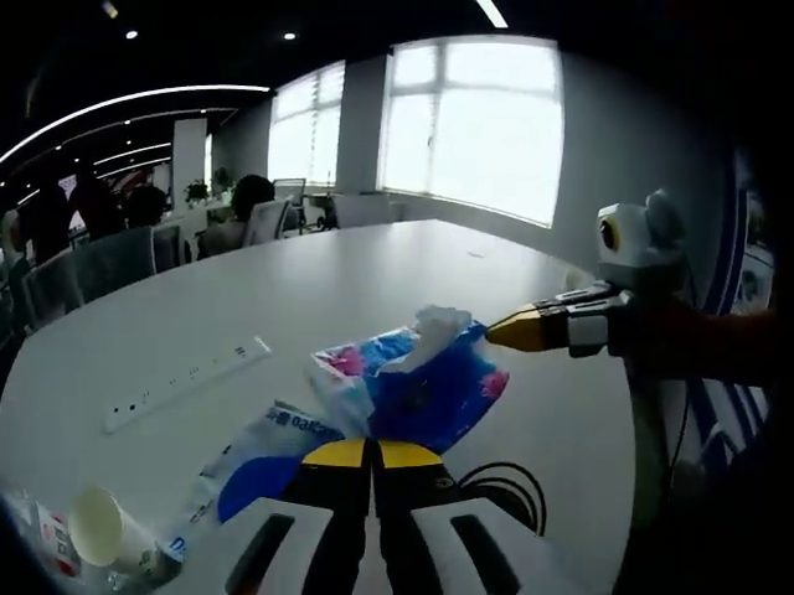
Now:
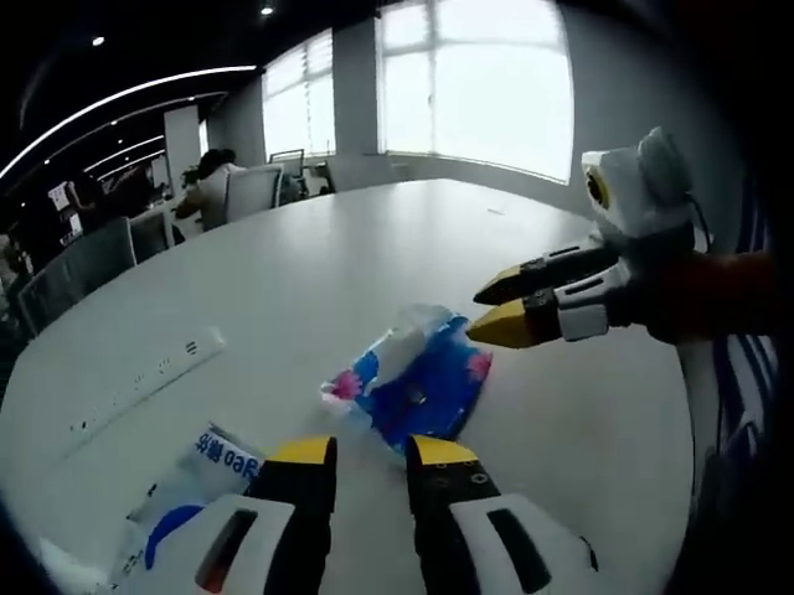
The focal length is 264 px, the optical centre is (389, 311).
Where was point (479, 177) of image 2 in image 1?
[469, 219]
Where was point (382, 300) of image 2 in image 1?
[393, 325]
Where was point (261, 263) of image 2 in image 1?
[289, 288]
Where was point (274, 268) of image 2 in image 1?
[303, 293]
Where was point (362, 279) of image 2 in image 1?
[377, 308]
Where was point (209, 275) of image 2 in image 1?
[241, 292]
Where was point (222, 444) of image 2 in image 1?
[289, 413]
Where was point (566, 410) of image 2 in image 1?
[521, 399]
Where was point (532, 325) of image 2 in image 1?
moved
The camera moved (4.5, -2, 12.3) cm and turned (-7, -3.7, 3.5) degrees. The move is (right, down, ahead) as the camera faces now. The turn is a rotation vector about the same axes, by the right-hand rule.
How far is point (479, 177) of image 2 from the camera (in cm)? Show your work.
In image 1: (469, 219)
Lens distortion: too large to triangulate
Depth by eye ≈ 178.0 cm
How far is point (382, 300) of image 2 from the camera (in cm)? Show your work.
In image 1: (393, 325)
Lens distortion: small
Corrected for the turn = (393, 325) rotated by (7, 3.7, -3.5) degrees = (410, 292)
Parallax in x = 410 - 382 = 28 px
Pixels from centre = 410 - 389 = 21 px
Depth = (focal length * move right - pixels from centre * move ahead) / parallax = (264 * 4.5 - 21 * 12.3) / 28 = (1188 - 258.3) / 28 = 929.7 / 28 = 33.2 cm
